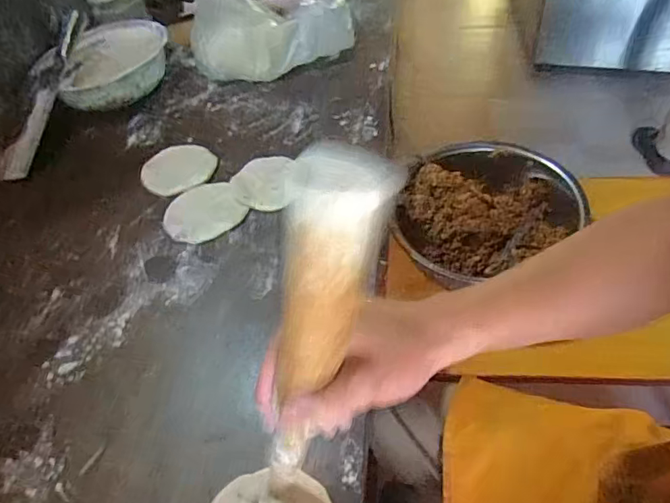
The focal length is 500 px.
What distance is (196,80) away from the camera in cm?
93.0

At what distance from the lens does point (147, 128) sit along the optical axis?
84.1 cm

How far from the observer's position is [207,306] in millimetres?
571

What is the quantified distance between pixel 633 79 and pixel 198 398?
91.11 inches

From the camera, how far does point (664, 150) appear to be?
1581 mm

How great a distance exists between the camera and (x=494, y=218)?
73.1 centimetres

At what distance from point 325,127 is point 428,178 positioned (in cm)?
17.7

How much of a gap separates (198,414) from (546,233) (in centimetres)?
55.9

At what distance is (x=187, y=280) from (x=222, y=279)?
1.61 inches

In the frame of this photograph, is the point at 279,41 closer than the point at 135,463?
No

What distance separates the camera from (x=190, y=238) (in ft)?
2.102

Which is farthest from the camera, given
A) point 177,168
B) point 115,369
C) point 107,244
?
point 177,168

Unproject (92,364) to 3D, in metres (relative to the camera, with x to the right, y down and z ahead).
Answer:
(-0.250, 0.119, 0.531)

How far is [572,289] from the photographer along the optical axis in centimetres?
35.1

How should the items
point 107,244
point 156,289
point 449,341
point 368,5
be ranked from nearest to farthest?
point 449,341, point 156,289, point 107,244, point 368,5

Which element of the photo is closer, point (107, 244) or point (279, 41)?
point (107, 244)

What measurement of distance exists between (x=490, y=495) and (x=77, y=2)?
1.122 meters

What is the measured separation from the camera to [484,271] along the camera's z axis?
0.719 metres

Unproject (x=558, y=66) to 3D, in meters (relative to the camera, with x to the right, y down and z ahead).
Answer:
(0.967, -0.794, 2.156)

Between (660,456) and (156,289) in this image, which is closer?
(660,456)

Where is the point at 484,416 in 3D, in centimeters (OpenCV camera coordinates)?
(17.2, 19.0, 56.0)

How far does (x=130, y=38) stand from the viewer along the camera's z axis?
3.156 ft

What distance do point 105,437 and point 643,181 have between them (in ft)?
3.065
